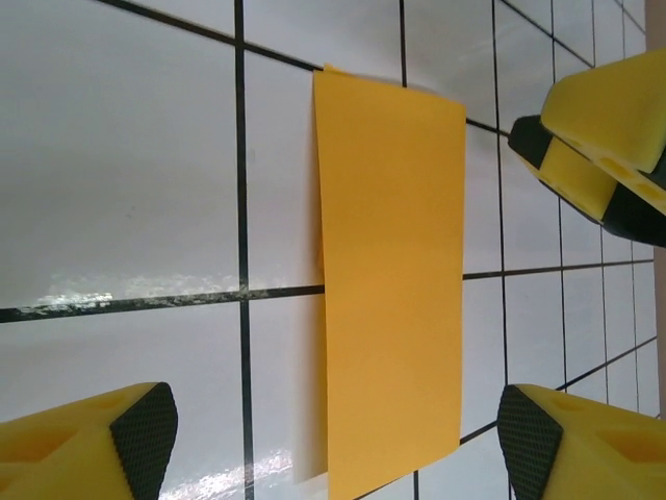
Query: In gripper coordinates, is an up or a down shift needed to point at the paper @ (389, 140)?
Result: up
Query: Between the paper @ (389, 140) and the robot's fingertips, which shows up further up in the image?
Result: the paper @ (389, 140)
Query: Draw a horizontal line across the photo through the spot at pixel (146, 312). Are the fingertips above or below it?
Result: below
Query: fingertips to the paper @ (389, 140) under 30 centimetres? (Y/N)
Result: Y
